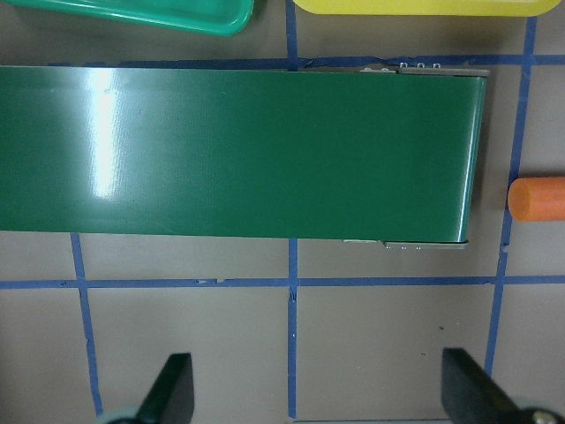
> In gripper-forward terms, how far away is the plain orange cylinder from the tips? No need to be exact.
26 cm
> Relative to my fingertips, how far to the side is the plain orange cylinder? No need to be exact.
Right 24 cm
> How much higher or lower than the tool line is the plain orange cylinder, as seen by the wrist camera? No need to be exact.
Up 4 cm
